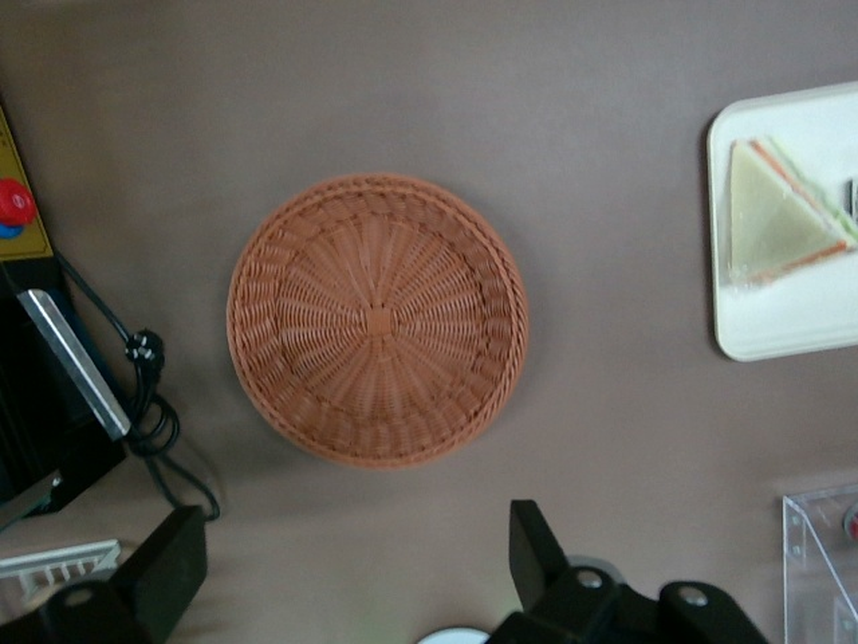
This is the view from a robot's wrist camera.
To put the round reddish-brown basket @ (377, 311) where the sandwich @ (787, 227) is, should it go right or left in the photo?
Answer:
Right.
Is the round reddish-brown basket @ (377, 311) narrow enough to fit between gripper fingers that open to 40 cm? True or false?
Answer:
True.
